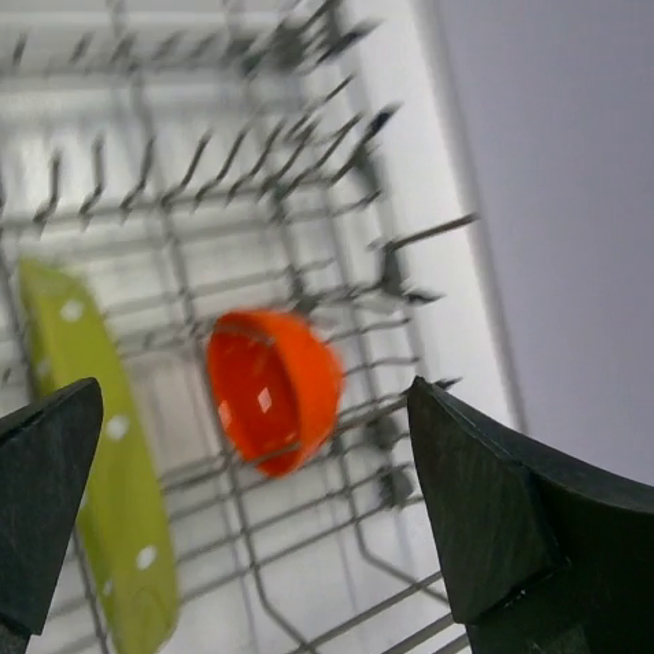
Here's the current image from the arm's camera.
Quick sanity check: is the orange cup closer than 10 centimetres to the end effector tips? Return a boolean.
Answer:
false
